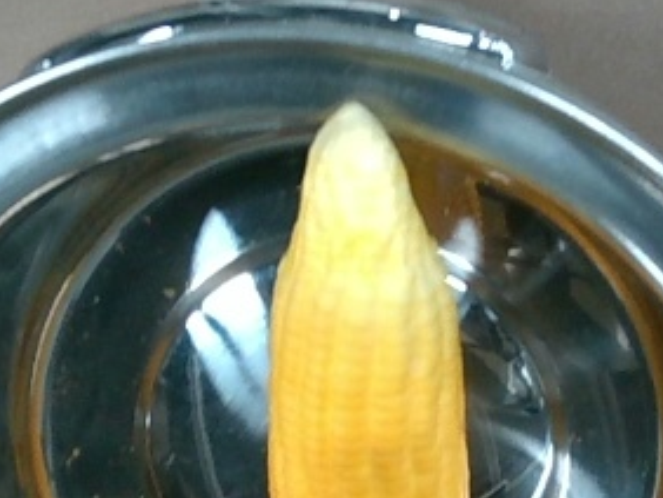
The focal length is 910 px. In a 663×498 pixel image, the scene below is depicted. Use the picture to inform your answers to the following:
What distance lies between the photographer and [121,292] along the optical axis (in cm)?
23.4

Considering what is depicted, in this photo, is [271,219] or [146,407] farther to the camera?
[146,407]

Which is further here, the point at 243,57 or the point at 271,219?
the point at 271,219

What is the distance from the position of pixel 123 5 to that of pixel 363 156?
0.172 m

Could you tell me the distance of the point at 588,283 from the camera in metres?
0.210

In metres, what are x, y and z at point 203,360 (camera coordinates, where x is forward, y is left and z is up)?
(0.250, 0.034, -0.030)

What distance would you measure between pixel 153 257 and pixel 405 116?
0.291ft

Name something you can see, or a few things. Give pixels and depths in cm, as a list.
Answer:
- corn [365, 461]: 17.7 cm

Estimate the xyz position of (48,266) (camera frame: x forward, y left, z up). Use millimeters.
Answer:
(217, 64, -4)

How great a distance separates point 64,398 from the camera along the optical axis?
0.788 feet

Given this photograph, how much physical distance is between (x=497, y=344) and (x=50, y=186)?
116mm

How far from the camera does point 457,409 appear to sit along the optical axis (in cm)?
17.9

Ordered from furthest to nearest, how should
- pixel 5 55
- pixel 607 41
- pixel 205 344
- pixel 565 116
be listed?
1. pixel 5 55
2. pixel 607 41
3. pixel 205 344
4. pixel 565 116

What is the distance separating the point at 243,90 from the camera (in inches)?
6.76

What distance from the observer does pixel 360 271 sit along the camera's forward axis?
0.167 m

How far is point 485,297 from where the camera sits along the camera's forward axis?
233 millimetres

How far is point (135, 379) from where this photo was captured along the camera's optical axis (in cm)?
24.9

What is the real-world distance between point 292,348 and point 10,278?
0.243ft
